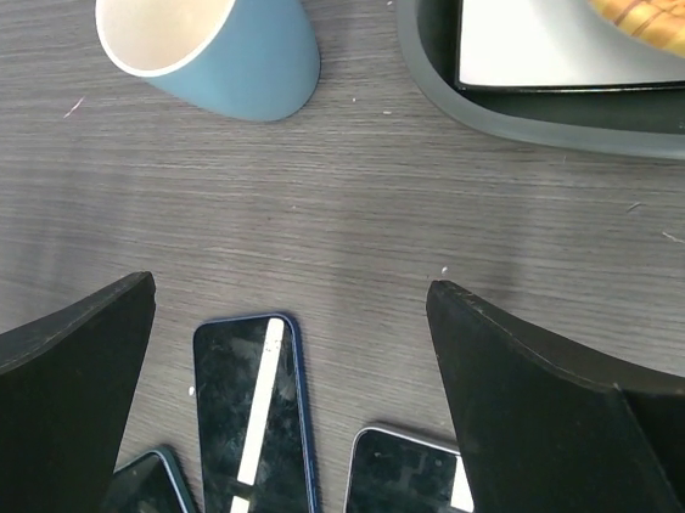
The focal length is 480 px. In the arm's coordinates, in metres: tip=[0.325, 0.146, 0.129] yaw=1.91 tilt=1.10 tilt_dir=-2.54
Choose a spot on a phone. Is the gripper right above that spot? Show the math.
Phone: pixel (251, 385)
Where the gripper would land: (389, 298)
Gap right in the picture ≈ -0.081 m
Gap up in the picture ≈ -0.049 m
Picture right, in the arm's axes = (cos(yaw), sin(yaw)) = (cos(1.91), sin(1.91)) = (-0.333, 0.943)
Picture up, in the arm's axes = (-sin(yaw), cos(yaw)) = (-0.943, -0.333)
Move = gap right × picture right + gap up × picture up = -0.081 × (-0.333, 0.943) + (-0.049) × (-0.943, -0.333) = (0.073, -0.060) m
Target = tip + move = (0.325, 0.146) + (0.073, -0.060) = (0.398, 0.086) m
Distance to move = √(0.073² + (-0.060)²) = 0.094 m
Lined up (within 0.02 m)? 0.094 ≥ 0.02, so no
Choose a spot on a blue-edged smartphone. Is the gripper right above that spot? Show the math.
Blue-edged smartphone: pixel (147, 494)
Where the gripper would land: (389, 298)
Gap right in the picture ≈ -0.156 m
Gap up in the picture ≈ -0.120 m
Picture right, in the arm's axes = (cos(yaw), sin(yaw)) = (cos(1.91), sin(1.91)) = (-0.333, 0.943)
Picture up, in the arm's axes = (-sin(yaw), cos(yaw)) = (-0.943, -0.333)
Move = gap right × picture right + gap up × picture up = -0.156 × (-0.333, 0.943) + (-0.120) × (-0.943, -0.333) = (0.165, -0.107) m
Target = tip + move = (0.325, 0.146) + (0.165, -0.107) = (0.490, 0.039) m
Distance to move = √(0.165² + (-0.107)²) = 0.197 m
Lined up (within 0.02 m)? 0.197 ≥ 0.02, so no
